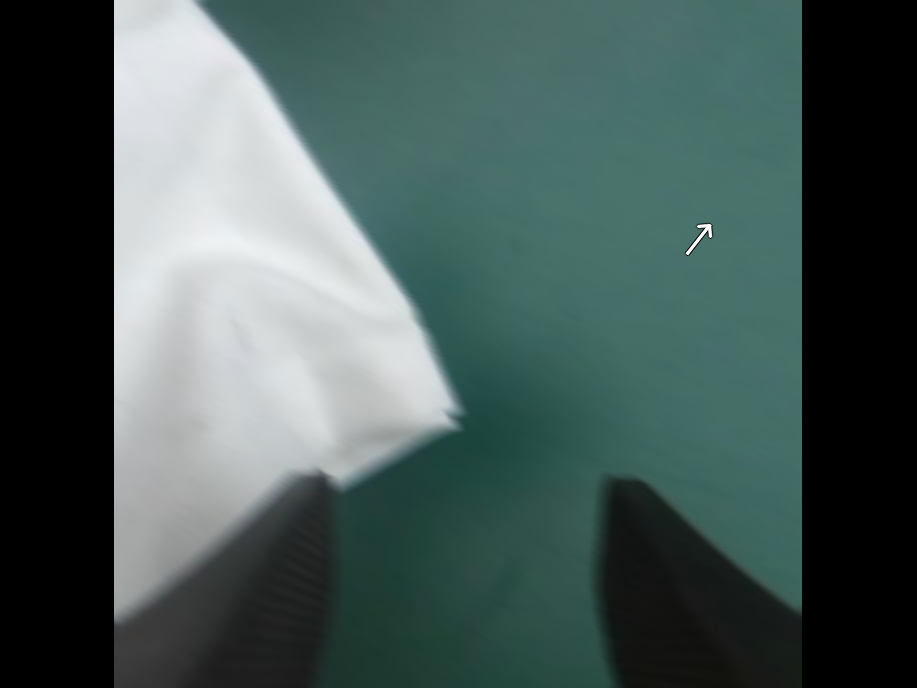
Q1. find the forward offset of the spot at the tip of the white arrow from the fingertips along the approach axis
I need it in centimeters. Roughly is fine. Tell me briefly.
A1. It's 8cm.

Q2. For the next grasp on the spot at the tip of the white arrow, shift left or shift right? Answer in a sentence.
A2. It's right for the spot at the tip of the white arrow.

